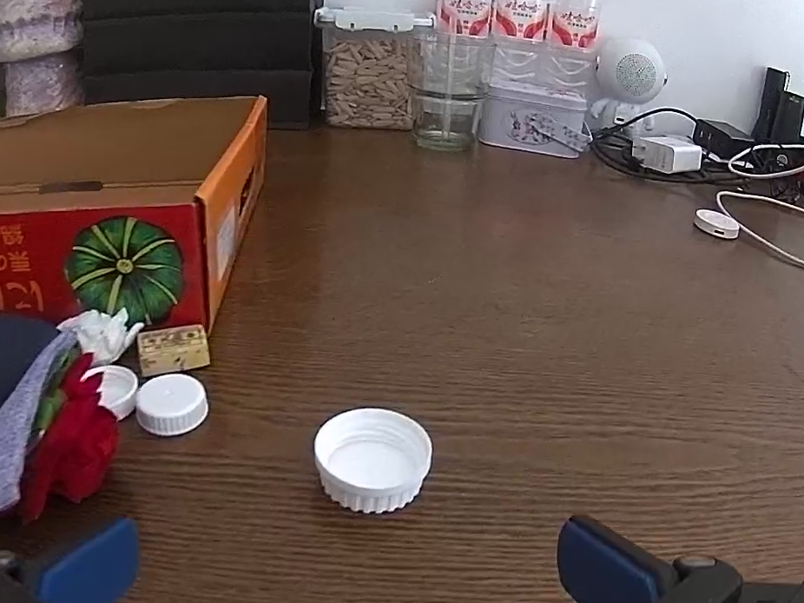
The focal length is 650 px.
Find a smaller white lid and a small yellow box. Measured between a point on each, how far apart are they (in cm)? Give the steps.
Smaller white lid: at (172, 406), depth ≈ 25.5 cm
Small yellow box: at (174, 349), depth ≈ 28.4 cm
Difference across the image ≈ 2.5 cm
Depth difference = 28.4 - 25.5 = 2.9 cm
Total distance = √(difference across the image² + depth difference²) = √(2.5² + 2.9²) = 3.8 cm
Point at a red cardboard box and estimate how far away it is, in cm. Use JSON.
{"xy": [141, 261], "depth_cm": 28.4}
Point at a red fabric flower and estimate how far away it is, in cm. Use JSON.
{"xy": [76, 434], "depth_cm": 19.7}
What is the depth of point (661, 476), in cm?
24.1
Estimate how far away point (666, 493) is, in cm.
23.4
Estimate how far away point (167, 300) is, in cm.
29.6
